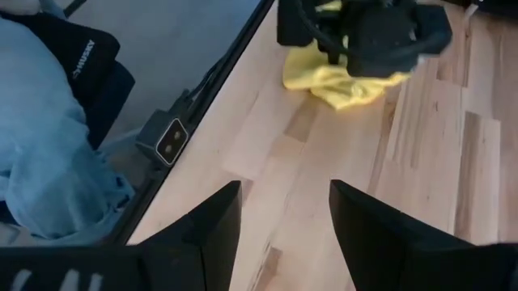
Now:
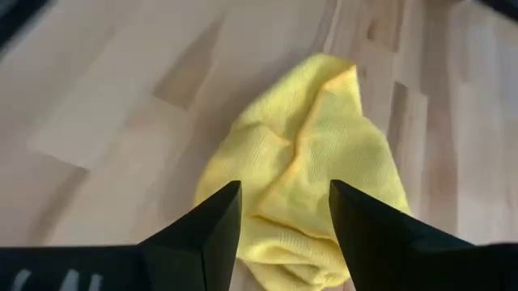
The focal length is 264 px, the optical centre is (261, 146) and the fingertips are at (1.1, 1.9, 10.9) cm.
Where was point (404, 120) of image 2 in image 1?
[477, 144]
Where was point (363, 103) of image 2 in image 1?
[436, 131]
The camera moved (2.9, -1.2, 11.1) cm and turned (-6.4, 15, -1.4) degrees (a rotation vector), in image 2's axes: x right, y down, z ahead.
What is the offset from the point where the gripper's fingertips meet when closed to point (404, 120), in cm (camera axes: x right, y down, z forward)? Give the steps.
Same point in image 1: (477, 144)
Lens distortion: small, but the point shifts too little to triangulate reliably
Depth ≈ 26.9 cm
Right of the camera = (x - centre x) × depth / focal length = (404 - 261) × 26.9 / 264 = 14.6 cm
Down from the camera = (y - centre y) × depth / focal length = (120 - 146) × 26.9 / 264 = -2.6 cm
From the fingertips = (right, down, depth) - fingertips = (14.6, -2.6, 26.9) - (1.1, 1.9, 10.9) = (13.5, -4.5, 16.0) cm
If I closed now, would that point be between the fingertips? no
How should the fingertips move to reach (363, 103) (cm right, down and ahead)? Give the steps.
Same point in image 1: (436, 131)
Lens distortion: small, but the point shifts too little to triangulate reliably
Depth ≈ 26.1 cm
Right of the camera = (x - centre x) × depth / focal length = (363 - 261) × 26.1 / 264 = 10.1 cm
Down from the camera = (y - centre y) × depth / focal length = (103 - 146) × 26.1 / 264 = -4.3 cm
From the fingertips = (right, down, depth) - fingertips = (10.1, -4.3, 26.1) - (1.1, 1.9, 10.9) = (9.0, -6.2, 15.2) cm
If I closed now, would that point be between the fingertips? no
